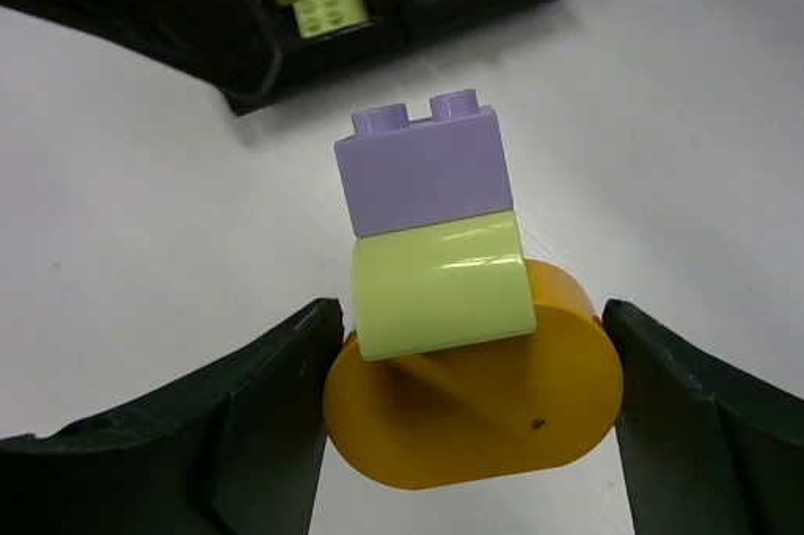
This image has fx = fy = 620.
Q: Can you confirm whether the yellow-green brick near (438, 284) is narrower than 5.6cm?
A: Yep
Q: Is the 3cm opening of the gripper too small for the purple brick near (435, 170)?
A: Nope
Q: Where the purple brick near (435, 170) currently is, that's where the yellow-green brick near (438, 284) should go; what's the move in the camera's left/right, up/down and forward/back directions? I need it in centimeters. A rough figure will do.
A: 0cm left, 2cm up, 1cm forward
